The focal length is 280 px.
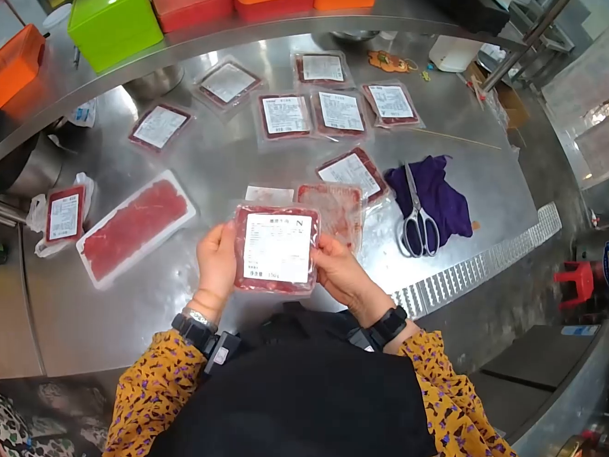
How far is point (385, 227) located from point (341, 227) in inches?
4.06

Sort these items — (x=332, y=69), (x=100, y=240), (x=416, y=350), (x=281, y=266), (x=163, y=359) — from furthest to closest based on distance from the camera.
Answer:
(x=332, y=69) → (x=100, y=240) → (x=281, y=266) → (x=416, y=350) → (x=163, y=359)

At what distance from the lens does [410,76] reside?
28.66 inches

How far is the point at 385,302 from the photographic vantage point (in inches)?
15.20

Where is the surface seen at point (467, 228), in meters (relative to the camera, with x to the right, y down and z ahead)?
(0.406, -0.007, 0.618)

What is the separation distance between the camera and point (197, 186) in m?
0.567

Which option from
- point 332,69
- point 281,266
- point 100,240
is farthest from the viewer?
point 332,69

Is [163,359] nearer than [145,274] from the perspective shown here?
Yes

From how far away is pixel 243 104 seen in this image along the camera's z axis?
609 mm

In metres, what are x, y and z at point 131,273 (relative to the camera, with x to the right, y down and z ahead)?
(-0.348, 0.088, 0.489)

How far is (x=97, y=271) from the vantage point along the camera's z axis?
18.80 inches

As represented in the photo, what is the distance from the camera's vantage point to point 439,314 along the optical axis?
1.434 metres

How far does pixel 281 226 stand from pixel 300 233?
0.031m

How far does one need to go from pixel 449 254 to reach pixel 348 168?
1.043 ft

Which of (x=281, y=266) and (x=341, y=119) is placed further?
(x=341, y=119)

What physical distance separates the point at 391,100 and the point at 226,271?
1.949 feet

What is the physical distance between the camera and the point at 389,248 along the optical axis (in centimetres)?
59.1

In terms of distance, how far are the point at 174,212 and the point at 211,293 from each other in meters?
0.232

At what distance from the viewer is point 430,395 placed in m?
0.197

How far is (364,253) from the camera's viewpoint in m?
0.581

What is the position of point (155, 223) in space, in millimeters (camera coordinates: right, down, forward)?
(-294, -13, 506)

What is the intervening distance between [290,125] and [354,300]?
0.410m
